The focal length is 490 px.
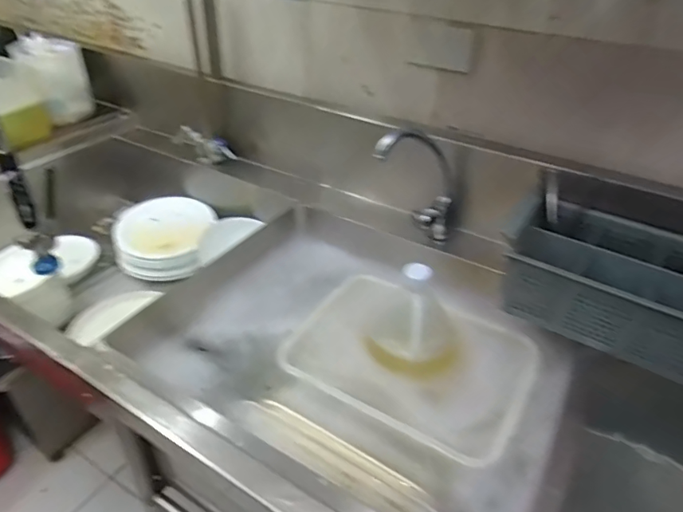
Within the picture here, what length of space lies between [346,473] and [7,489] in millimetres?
1213

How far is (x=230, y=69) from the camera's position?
1116 millimetres

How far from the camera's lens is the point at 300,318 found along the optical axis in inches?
35.39

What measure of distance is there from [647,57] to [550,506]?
25.18 inches

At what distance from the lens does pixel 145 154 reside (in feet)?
4.113

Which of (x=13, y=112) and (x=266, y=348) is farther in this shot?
(x=13, y=112)

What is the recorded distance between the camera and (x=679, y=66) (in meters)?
0.726

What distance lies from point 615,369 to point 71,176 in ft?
4.312

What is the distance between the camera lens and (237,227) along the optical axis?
1124 mm

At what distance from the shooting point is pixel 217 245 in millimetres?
1085

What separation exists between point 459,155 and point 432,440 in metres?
0.488

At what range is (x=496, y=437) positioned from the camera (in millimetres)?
738

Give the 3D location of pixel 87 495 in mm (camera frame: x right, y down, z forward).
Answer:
(-726, 683, 1364)

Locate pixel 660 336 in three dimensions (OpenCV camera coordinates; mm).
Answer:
(419, 107, 653)

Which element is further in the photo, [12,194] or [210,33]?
[210,33]

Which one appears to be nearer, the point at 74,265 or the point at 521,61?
the point at 521,61

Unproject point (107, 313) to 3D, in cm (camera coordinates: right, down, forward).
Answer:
(-48.6, 11.9, 100.3)

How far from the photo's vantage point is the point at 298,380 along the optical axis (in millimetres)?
791

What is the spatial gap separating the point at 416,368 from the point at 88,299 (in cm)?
70.9

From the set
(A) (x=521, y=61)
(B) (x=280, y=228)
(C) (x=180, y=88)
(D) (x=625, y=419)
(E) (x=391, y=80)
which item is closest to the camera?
(D) (x=625, y=419)

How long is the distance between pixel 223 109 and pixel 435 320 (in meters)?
0.691

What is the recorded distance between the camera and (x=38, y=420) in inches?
53.11

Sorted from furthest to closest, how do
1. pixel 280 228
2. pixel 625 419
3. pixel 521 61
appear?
1. pixel 280 228
2. pixel 521 61
3. pixel 625 419
